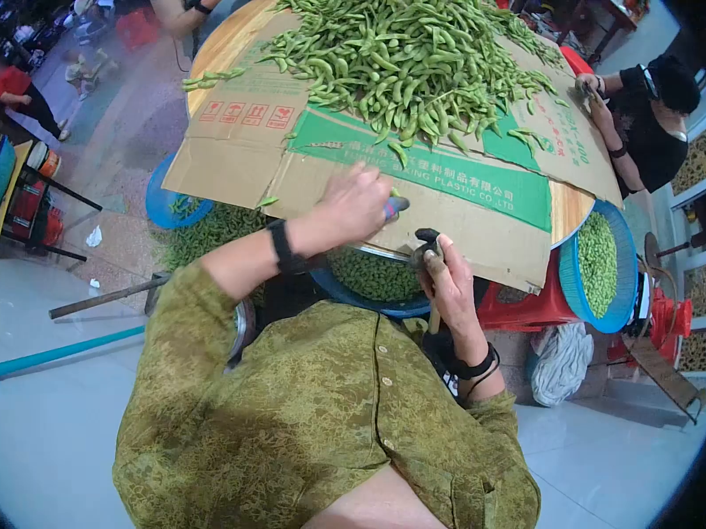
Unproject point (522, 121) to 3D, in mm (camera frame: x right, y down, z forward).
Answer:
(368, -295, 431)

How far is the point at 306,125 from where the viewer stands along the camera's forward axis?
416 mm

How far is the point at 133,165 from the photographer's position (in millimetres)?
1186

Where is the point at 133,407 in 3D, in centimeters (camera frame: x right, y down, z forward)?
(-17.1, 11.8, 13.9)

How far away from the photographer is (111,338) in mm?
456

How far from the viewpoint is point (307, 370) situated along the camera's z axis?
24.2 cm

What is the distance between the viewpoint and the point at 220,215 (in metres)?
1.113

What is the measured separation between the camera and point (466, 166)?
1.365 feet

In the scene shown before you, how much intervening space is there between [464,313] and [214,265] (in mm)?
304

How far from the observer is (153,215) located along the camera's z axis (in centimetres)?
113.6

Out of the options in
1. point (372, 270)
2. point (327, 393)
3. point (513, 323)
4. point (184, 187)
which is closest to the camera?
point (327, 393)

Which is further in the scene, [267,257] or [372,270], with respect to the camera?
[372,270]

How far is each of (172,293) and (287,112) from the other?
0.361 meters

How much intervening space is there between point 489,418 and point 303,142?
515mm

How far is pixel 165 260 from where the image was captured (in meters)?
1.082

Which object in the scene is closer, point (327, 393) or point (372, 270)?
point (327, 393)

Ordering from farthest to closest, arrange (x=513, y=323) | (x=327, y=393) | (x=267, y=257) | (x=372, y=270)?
(x=513, y=323) > (x=372, y=270) > (x=267, y=257) > (x=327, y=393)

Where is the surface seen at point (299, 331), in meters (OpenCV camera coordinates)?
(-0.082, 0.105, 0.411)

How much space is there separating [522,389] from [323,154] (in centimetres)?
126.8

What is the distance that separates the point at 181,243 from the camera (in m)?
1.108

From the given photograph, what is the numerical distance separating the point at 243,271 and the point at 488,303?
1021mm

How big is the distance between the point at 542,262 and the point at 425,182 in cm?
25.0
